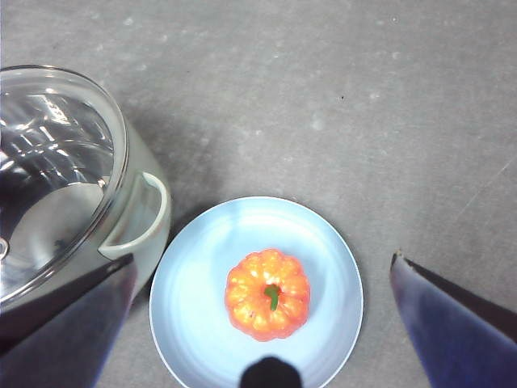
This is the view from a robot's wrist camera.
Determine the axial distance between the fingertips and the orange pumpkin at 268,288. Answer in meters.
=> 0.14 meters
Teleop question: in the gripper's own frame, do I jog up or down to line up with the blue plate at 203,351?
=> down
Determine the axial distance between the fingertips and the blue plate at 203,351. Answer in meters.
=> 0.15 meters
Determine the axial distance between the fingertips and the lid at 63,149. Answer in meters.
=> 0.26 meters
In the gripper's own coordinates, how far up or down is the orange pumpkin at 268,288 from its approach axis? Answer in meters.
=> down: 0.11 meters
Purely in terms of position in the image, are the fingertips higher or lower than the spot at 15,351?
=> higher
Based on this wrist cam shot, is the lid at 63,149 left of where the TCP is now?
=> yes
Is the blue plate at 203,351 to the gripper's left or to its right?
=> left
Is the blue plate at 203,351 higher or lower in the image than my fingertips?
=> lower
